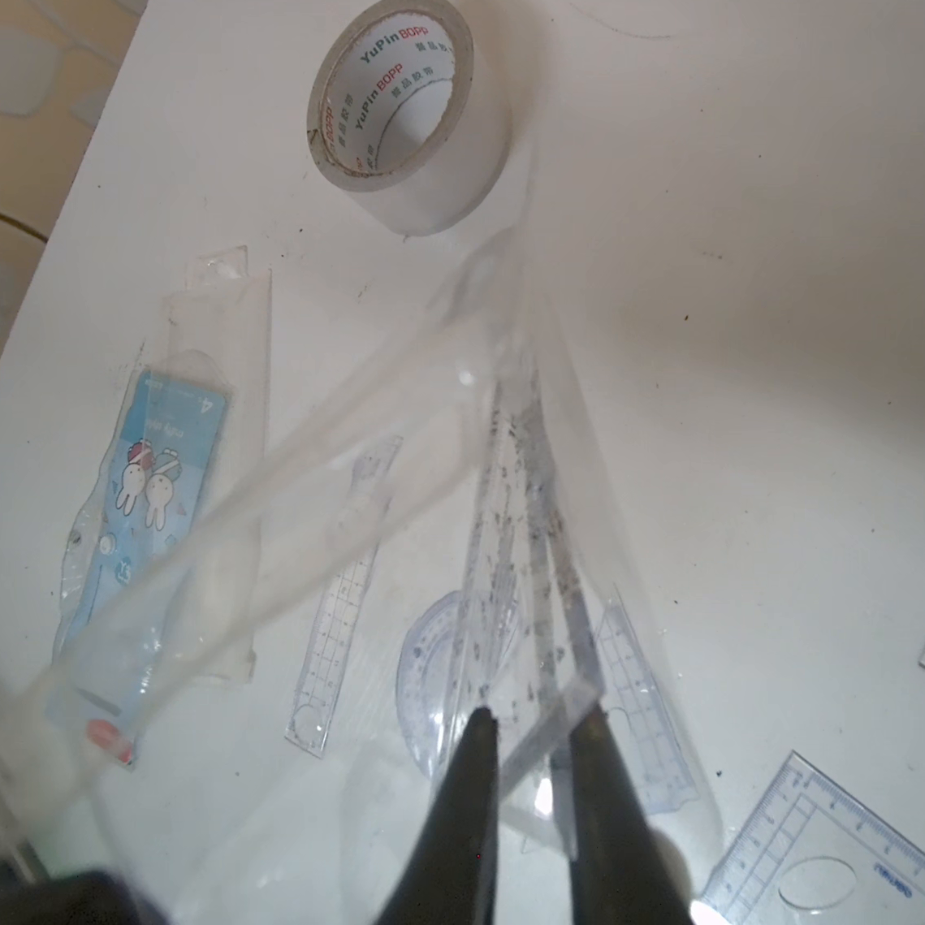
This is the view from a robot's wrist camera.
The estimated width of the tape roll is 105 mm.
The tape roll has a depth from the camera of 314 mm.
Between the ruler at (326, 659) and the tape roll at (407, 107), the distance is 290 mm.
